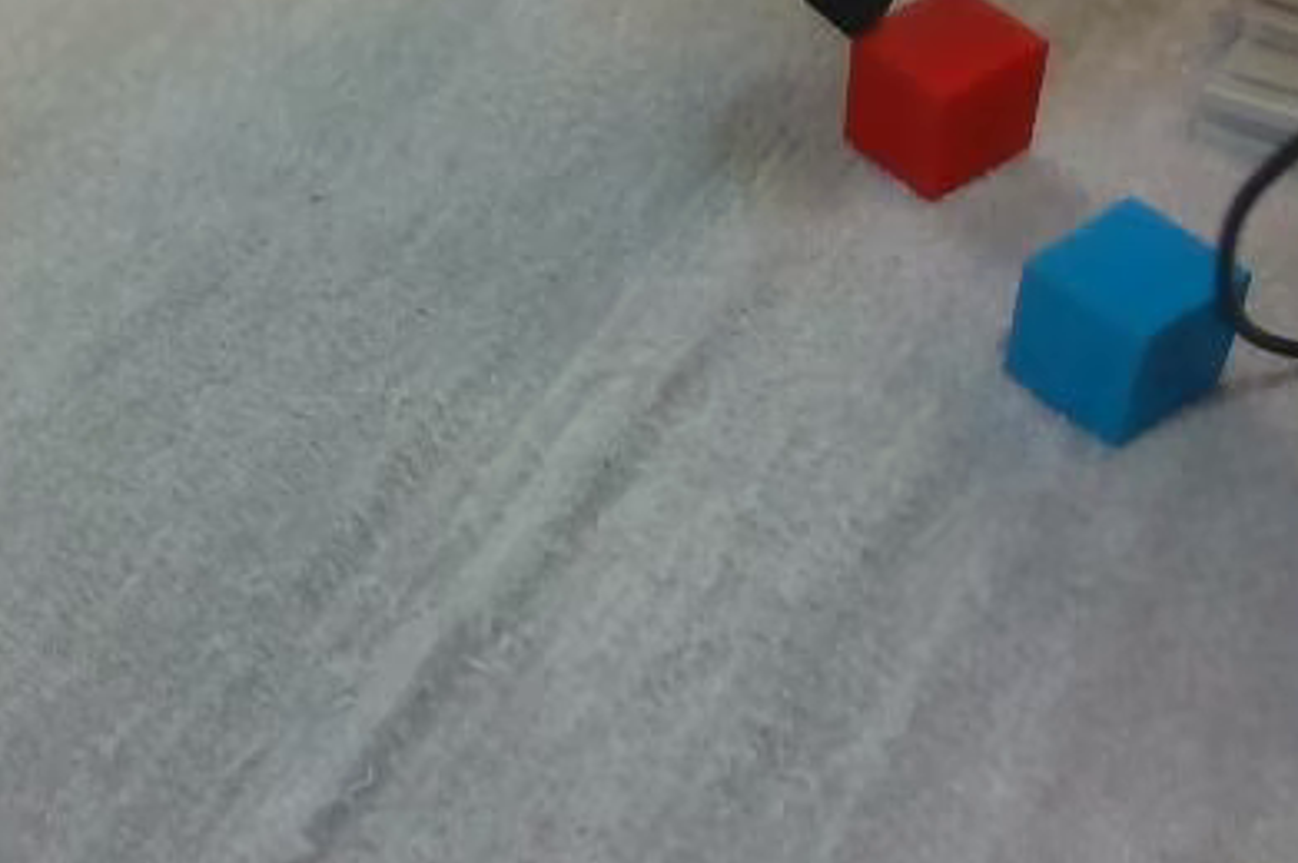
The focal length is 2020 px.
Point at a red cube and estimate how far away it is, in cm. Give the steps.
Location: (944, 84)
Opposite edges: (887, 170), (1001, 7)
Size in the image = sqrt((1001 - 887)^2 + (170 - 7)^2) = 199 px
True size: about 5.4 cm
Depth = focal length * true size / size in the image = 2020 * 5.4 / 199 = 54.8 cm
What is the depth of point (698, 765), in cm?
46.2
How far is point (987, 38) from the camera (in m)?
0.567
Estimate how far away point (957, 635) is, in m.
0.480
